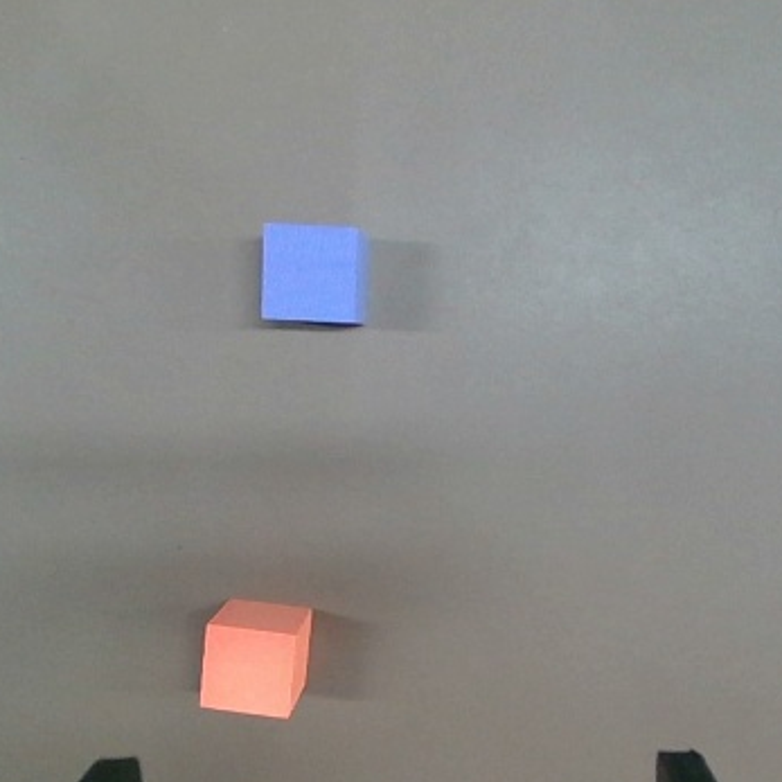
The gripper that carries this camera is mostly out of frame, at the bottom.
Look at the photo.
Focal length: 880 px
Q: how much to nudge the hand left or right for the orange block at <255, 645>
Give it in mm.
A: left by 121 mm
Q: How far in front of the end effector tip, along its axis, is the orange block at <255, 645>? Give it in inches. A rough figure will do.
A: around 16 in
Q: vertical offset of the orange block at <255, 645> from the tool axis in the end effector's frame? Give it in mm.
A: down by 118 mm
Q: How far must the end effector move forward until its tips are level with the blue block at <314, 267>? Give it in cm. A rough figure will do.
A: around 40 cm
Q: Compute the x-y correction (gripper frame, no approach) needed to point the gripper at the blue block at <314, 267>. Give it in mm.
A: left by 76 mm and up by 130 mm
